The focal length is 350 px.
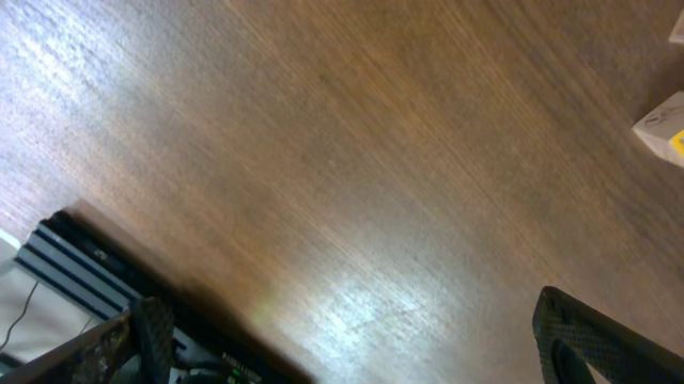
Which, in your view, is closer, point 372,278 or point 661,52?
point 661,52

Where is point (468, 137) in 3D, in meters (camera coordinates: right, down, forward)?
(0.082, -0.037, 0.228)

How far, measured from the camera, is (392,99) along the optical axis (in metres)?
0.222

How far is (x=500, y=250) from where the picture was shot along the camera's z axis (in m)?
0.261

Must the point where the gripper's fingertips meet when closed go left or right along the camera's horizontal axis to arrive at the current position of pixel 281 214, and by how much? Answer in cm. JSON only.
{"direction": "left", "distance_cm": 4.6}

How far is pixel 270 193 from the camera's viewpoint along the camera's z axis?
258mm

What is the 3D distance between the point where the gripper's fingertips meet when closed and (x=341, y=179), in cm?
15.9

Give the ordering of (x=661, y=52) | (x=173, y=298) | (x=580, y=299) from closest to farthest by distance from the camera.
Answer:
(x=173, y=298) < (x=661, y=52) < (x=580, y=299)

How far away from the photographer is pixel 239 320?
31.5 cm

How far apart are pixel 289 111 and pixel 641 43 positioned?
0.212 metres

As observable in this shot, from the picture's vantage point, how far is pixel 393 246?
0.268 metres

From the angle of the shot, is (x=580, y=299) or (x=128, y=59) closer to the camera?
(x=128, y=59)

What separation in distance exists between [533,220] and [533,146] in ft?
0.184

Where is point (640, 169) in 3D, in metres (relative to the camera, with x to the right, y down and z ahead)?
(0.196, -0.016, 0.226)

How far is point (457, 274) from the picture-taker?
274mm

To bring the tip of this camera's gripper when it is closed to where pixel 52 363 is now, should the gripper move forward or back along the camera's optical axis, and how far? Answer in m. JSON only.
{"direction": "back", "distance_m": 0.034}

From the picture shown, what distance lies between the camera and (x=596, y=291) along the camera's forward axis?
268 millimetres

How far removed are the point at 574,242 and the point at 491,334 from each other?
0.105 metres

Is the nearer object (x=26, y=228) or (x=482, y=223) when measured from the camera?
(x=482, y=223)

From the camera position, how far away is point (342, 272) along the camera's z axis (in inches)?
11.12

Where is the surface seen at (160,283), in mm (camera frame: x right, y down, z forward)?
(-161, 80, 305)

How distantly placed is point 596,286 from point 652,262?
0.132 ft

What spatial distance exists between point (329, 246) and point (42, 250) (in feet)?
0.758

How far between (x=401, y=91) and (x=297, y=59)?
68 mm

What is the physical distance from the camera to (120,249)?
293 millimetres

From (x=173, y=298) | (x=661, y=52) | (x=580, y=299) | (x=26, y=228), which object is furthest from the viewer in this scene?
(x=26, y=228)

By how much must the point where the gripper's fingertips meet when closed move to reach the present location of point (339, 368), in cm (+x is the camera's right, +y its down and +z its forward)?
(-0.3, 13.4, 23.5)
